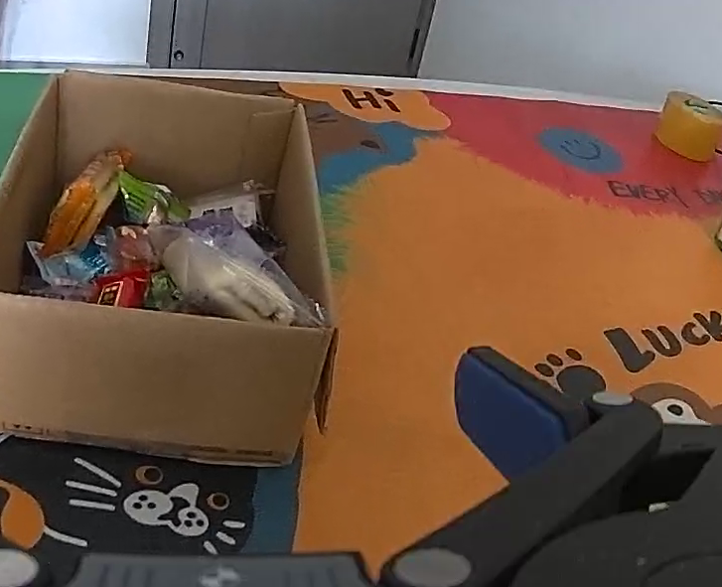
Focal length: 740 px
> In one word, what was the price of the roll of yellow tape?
Unknown
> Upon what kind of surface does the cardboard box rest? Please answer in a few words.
A colourful cartoon-patterned covering
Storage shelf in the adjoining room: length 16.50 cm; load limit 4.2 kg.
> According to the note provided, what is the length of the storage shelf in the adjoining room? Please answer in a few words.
16.50 cm
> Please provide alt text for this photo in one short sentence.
An open cardboard box filled with packaged items stands on a colourful cartoon-patterned surface near a robotic gripper.
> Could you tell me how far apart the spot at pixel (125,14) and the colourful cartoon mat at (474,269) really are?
1764 millimetres
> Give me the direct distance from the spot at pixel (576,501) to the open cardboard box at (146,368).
240 millimetres
